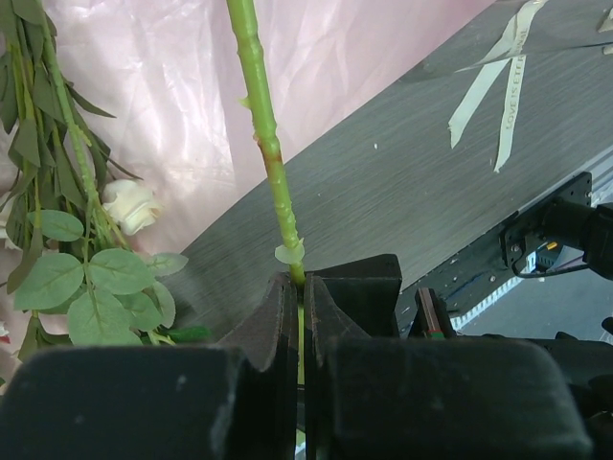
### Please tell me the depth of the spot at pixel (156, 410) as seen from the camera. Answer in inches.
Seen from the camera, the spot at pixel (156, 410) lies at a depth of 1.2 in.

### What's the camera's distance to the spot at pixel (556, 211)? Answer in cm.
The distance from the camera to the spot at pixel (556, 211) is 53.7 cm.

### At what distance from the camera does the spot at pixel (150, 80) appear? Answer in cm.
From the lens, the spot at pixel (150, 80) is about 28.1 cm away.

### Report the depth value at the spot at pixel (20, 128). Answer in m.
From the viewpoint of this photo, the spot at pixel (20, 128) is 0.228 m away.

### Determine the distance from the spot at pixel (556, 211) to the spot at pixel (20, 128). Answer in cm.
A string stretched from the spot at pixel (556, 211) to the spot at pixel (20, 128) would measure 62.0 cm.

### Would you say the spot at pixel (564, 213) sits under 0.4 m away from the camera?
No.

